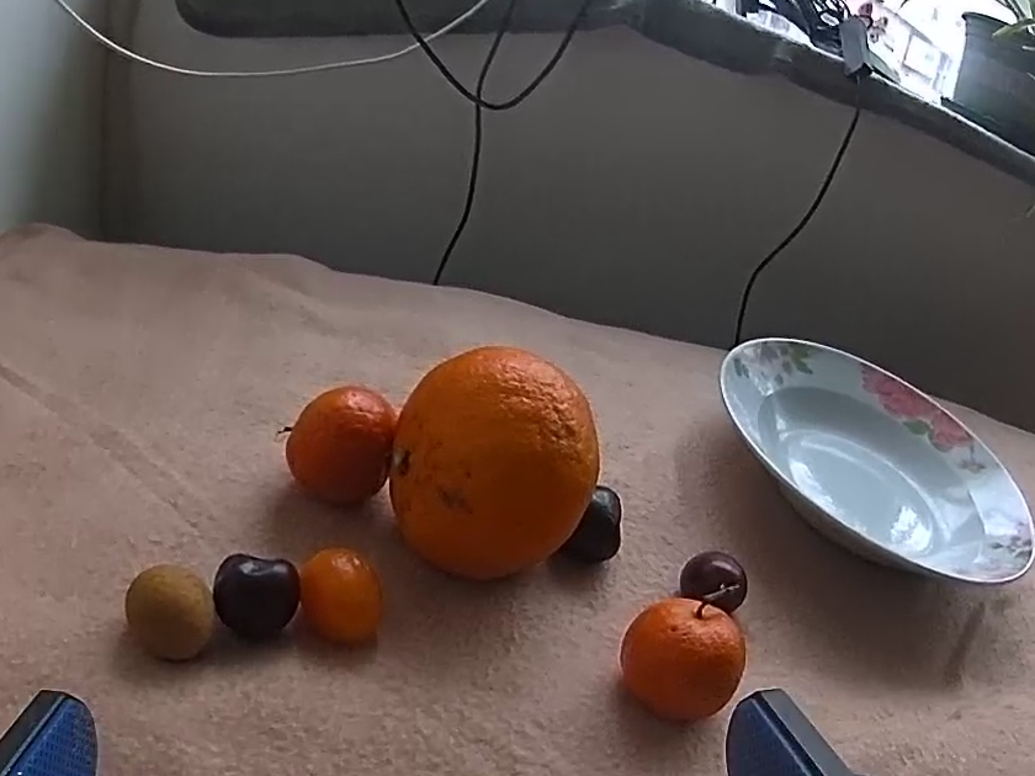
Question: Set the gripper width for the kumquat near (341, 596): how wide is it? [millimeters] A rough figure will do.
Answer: Approximately 23 millimetres

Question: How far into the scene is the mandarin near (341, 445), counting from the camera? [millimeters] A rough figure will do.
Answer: Approximately 245 millimetres

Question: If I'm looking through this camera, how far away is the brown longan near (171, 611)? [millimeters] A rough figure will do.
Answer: Approximately 193 millimetres

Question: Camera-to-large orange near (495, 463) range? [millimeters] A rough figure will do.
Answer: Approximately 211 millimetres

